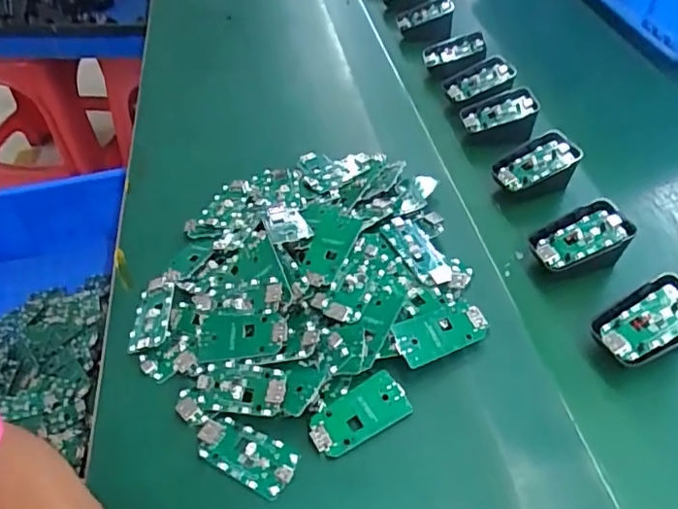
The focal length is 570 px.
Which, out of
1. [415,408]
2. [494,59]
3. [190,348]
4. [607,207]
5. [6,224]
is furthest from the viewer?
[6,224]

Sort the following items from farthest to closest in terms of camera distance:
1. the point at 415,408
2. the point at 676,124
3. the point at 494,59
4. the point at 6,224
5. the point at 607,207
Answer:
the point at 6,224
the point at 676,124
the point at 494,59
the point at 607,207
the point at 415,408

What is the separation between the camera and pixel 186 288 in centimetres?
43.3

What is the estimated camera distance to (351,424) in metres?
0.348

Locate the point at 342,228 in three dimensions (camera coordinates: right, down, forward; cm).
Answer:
(0.3, -1.9, 41.8)

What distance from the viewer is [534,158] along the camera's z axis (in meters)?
0.496

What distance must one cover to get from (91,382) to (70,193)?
0.353 meters

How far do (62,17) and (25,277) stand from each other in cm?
61.3

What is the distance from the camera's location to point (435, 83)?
2.180 ft

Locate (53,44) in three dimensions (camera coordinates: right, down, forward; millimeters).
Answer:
(-585, -431, 1170)

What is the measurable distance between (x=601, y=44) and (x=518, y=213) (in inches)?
13.15

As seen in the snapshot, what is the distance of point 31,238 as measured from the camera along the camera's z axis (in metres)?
1.002

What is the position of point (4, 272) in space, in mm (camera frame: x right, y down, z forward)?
(-594, 32, 1013)

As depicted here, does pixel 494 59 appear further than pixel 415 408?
Yes

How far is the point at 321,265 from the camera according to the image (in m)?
0.408

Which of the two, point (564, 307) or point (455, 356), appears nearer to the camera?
point (455, 356)

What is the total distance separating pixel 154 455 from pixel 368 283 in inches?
6.88

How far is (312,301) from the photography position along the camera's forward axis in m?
0.397

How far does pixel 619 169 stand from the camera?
710 mm

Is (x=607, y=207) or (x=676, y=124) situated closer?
(x=607, y=207)

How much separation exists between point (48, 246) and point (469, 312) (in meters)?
0.860

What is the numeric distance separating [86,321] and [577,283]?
0.695 meters

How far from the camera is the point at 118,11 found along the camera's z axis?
4.693 feet
